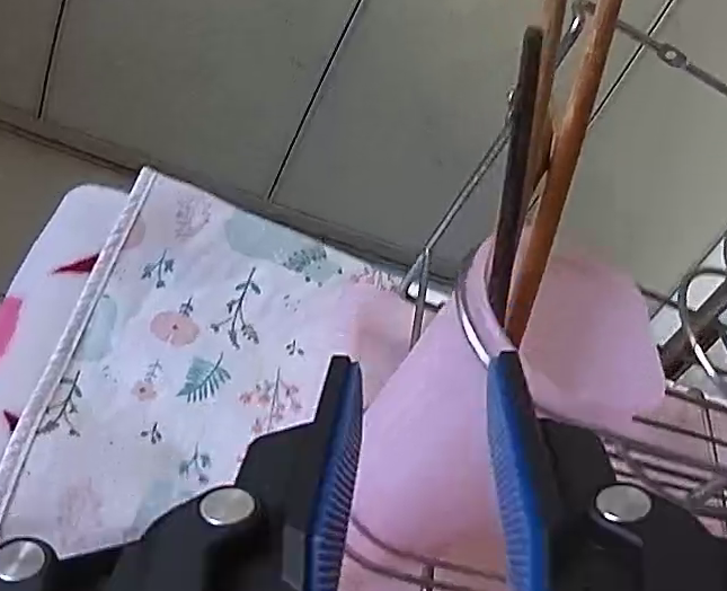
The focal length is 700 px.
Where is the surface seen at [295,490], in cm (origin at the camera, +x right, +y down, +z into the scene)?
(-0.9, 2.6, 8.9)

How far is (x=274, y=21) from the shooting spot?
0.892 m

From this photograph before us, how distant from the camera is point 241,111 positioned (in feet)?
3.262

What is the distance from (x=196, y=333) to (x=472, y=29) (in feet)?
2.382

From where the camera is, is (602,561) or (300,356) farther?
(300,356)

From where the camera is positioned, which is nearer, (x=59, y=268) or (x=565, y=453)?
(x=565, y=453)

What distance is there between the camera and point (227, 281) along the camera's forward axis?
0.345m

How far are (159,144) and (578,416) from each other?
988 mm

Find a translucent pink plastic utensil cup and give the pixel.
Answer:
(524,335)

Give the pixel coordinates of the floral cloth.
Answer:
[197,324]

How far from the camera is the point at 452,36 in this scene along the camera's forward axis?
0.907 metres

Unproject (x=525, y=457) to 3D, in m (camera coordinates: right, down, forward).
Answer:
(0.022, 0.023, 0.093)

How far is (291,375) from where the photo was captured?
0.332 meters

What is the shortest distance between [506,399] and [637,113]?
1.004 meters

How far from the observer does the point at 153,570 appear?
0.072 m

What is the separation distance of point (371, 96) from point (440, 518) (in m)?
0.842

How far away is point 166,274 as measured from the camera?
33.3 centimetres

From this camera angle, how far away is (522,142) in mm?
156

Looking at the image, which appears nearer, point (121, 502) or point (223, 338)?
point (121, 502)
